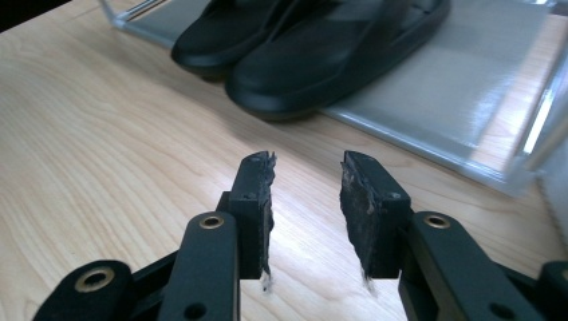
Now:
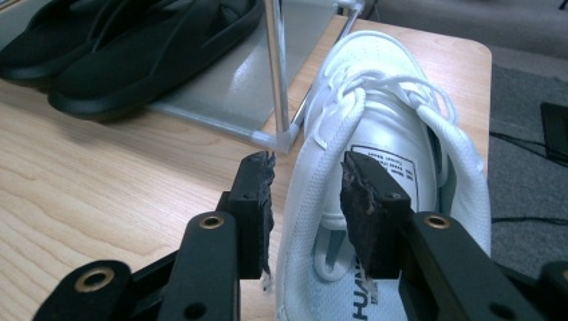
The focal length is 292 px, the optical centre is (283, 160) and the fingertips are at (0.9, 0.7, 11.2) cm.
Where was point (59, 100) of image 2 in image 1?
[238, 93]
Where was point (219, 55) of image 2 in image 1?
[403, 57]
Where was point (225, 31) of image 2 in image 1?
[413, 30]
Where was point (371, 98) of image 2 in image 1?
out of view
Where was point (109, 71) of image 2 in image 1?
[288, 65]
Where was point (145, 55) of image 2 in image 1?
[327, 51]
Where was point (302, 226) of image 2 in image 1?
out of view
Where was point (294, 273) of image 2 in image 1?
out of view
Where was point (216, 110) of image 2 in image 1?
[406, 124]
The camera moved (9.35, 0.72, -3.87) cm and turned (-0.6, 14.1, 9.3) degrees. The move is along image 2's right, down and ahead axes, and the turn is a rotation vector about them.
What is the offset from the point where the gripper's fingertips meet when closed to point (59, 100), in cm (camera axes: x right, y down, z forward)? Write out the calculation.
Same point in image 1: (238, 93)
Lens distortion: small
Without the rotation = (238, 93) rotated by (0.6, -14.1, -9.3) degrees = (148, 99)
Parallax in x = 148 - 59 = 89 px
Pixels from centre = 148 - 283 = -135 px
Depth = (focal length · move right - pixels from centre · move ahead) / parallax = (292 · 9.35 - (-135) · (-3.87)) / 89 = (2730.2 - 522.45) / 89 = 2207.75 / 89 = 24.8 cm
Right of the camera ≈ -19.2 cm
Down from the camera ≈ -5.1 cm
From the fingertips = (right, down, depth) - fingertips = (-19.2, -5.1, 24.8) - (0.9, 0.7, 11.2) = (-20.1, -5.8, 13.6) cm
Between the fingers? no
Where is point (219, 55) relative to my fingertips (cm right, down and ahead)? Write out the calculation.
Same point in image 1: (403, 57)
Lens distortion: small
Without the rotation = (403, 57) rotated by (0.6, -14.1, -9.3) degrees = (309, 48)
Parallax in x = 309 - 219 = 90 px
Pixels from centre = 309 - 283 = 26 px
Depth = (focal length · move right - pixels from centre · move ahead) / parallax = (292 · 9.35 - 26 · (-3.87)) / 90 = (2730.2 - (-100.62)) / 90 = 2830.82 / 90 = 31.5 cm
Right of the camera = (x - centre x) · depth / focal length = (219 - 283) · 31.5 / 292 = -6.9 cm
Down from the camera = (y - centre y) · depth / focal length = (55 - 160) · 31.5 / 292 = -11.3 cm
From the fingertips = (right, down, depth) - fingertips = (-6.9, -11.3, 31.5) - (0.9, 0.7, 11.2) = (-7.8, -12.0, 20.3) cm
Between the fingers? no
